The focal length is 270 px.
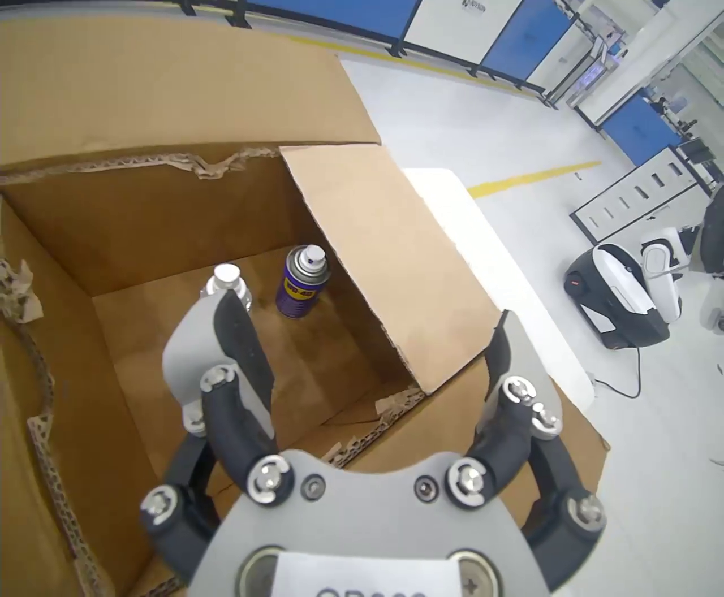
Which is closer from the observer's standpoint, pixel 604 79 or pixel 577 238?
pixel 577 238

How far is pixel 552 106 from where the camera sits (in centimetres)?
375.9

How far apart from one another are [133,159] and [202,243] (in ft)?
0.36

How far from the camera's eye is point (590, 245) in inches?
89.02

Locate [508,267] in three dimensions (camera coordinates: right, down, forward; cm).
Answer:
(31.0, -7.0, 58.8)

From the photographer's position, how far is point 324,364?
320mm

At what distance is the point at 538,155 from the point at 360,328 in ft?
10.85

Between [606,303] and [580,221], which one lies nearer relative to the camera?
[606,303]

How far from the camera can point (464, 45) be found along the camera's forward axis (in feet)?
8.46

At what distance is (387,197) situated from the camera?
0.847 feet

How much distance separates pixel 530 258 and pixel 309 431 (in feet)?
6.39

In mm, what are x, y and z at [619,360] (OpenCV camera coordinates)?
(1688, 415, 1718)

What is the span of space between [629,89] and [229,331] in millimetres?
6069

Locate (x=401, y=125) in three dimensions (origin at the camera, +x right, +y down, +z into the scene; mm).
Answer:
(243, -1222, 1871)

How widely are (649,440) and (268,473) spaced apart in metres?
2.44

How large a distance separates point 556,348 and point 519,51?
158.88 inches

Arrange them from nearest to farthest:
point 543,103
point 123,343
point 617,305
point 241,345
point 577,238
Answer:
1. point 241,345
2. point 123,343
3. point 617,305
4. point 577,238
5. point 543,103

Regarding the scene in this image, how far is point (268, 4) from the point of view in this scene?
1598 millimetres

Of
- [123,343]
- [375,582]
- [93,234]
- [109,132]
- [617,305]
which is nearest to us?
[375,582]

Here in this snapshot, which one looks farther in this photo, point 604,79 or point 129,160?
point 604,79

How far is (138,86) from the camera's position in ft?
0.58

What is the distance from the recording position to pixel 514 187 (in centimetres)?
215.3

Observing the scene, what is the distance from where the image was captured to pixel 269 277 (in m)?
0.33
